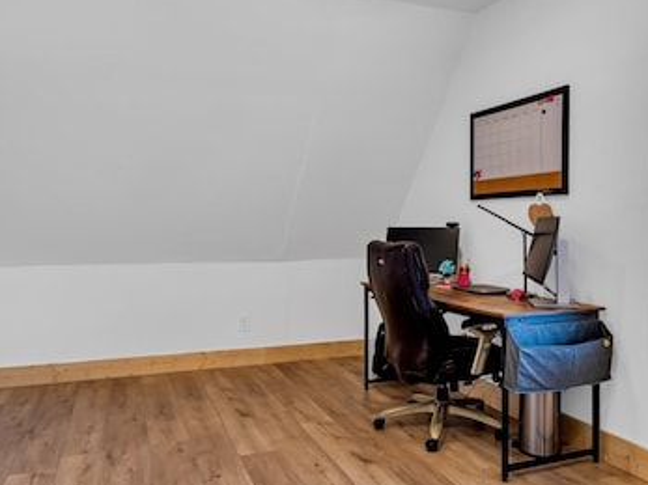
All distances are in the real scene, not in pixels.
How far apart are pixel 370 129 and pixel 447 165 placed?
615 mm

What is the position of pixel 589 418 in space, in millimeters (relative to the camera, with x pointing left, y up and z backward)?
(-1334, -884, -2772)

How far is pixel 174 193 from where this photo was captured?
4096 mm

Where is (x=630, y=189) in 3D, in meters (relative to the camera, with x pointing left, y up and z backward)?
(-1.42, 0.25, -2.55)

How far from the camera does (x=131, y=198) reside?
4.05 m

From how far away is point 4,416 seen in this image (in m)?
3.49

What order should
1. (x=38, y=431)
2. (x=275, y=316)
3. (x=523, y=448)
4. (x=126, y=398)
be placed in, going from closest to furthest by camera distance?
(x=523, y=448), (x=38, y=431), (x=126, y=398), (x=275, y=316)

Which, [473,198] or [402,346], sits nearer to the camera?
[402,346]

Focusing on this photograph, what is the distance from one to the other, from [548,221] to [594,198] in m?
0.26

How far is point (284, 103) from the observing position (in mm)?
3814

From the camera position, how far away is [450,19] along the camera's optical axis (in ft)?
12.2

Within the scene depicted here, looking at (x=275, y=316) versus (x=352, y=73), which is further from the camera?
(x=275, y=316)

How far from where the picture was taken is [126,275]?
14.5 feet

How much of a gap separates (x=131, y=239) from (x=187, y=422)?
156 centimetres

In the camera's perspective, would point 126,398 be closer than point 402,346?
No

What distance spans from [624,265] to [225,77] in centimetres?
254

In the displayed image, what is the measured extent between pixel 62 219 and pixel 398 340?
255 cm

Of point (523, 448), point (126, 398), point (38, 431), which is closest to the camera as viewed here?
point (523, 448)

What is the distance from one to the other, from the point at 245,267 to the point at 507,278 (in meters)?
2.19

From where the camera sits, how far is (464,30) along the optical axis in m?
3.79

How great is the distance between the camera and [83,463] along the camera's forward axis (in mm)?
2782

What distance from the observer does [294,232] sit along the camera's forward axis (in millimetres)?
4576

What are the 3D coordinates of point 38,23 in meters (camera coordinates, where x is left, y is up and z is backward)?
(1.53, 1.18, -3.14)
